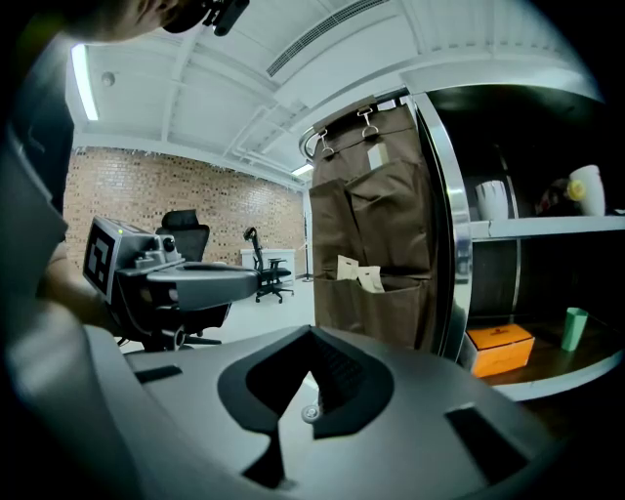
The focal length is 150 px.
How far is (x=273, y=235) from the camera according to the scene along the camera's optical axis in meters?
3.215

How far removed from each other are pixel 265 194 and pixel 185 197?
1.598 meters

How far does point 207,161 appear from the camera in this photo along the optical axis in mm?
2130

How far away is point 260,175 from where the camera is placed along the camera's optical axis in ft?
9.499

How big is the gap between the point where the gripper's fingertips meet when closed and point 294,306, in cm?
197.6

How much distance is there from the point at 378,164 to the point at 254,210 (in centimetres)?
305.8

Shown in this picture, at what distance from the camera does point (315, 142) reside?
1.143ft

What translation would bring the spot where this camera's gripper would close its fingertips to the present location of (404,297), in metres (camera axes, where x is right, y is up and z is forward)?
(0.146, -0.020, 0.089)

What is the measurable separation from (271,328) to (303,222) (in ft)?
9.562

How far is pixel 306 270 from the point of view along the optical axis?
141.84 inches

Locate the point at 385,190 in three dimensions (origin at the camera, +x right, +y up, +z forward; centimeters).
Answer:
(10.3, 8.2, 18.8)

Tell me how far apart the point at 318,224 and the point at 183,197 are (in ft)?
9.212

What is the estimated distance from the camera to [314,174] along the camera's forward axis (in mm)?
370

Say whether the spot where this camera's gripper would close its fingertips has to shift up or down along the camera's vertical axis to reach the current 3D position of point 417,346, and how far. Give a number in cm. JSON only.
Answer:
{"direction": "down", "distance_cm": 11.6}

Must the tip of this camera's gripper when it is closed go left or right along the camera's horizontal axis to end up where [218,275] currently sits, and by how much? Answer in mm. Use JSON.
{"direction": "left", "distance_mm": 76}

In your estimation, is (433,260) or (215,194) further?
(215,194)

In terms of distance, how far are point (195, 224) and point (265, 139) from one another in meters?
2.046

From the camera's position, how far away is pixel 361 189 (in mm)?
212

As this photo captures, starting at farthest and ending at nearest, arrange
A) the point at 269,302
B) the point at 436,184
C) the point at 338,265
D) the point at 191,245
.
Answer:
the point at 269,302 → the point at 191,245 → the point at 338,265 → the point at 436,184

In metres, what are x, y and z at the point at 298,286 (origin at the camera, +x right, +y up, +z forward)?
(-0.289, -0.772, 2.940)

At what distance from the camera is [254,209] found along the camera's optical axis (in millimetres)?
2882

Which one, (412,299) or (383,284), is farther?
(383,284)

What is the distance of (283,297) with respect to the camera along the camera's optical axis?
229.5 centimetres

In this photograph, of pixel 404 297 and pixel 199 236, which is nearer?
pixel 404 297

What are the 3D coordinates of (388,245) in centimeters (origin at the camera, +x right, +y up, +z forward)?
(12.2, 0.5, 22.2)

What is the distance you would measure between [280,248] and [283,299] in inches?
54.95

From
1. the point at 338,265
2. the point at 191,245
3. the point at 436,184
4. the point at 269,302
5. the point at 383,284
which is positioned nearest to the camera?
the point at 436,184
